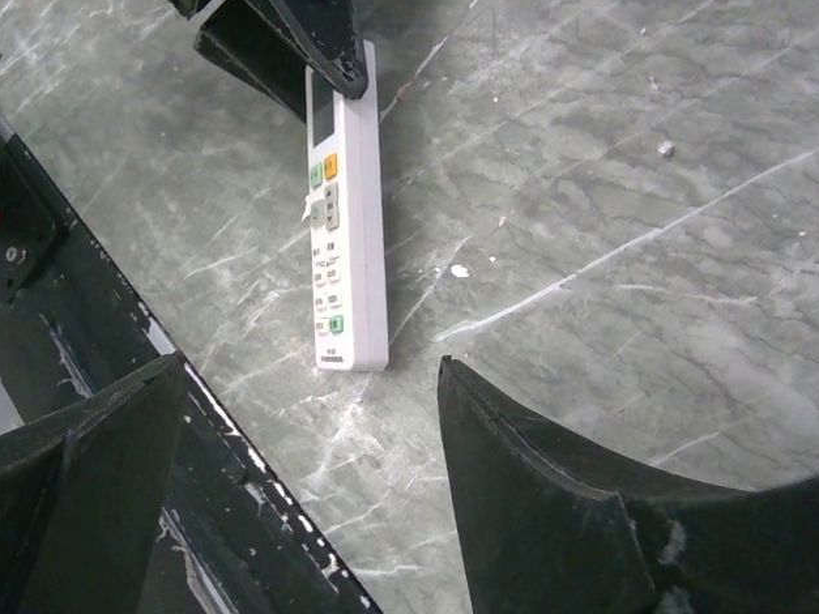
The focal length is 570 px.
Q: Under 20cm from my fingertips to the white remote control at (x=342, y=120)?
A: yes
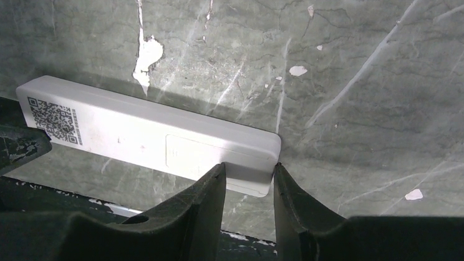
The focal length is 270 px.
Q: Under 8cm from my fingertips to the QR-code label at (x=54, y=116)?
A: no
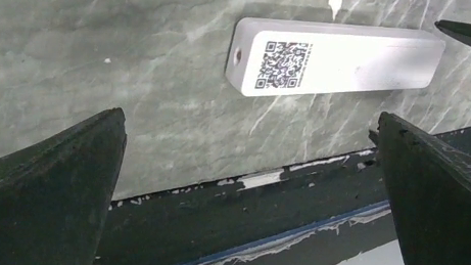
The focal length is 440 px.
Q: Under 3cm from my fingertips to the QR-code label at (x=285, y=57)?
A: no
